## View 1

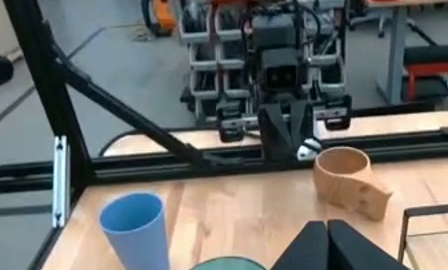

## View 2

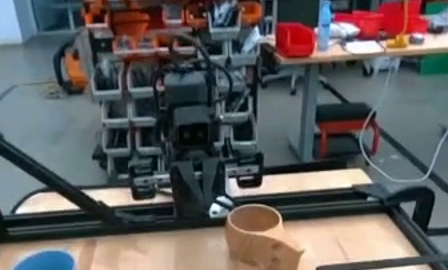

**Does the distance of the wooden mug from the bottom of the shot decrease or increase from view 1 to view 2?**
decrease

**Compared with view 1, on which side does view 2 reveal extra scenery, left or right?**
right

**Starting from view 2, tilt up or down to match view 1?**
down

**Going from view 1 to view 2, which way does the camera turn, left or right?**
right

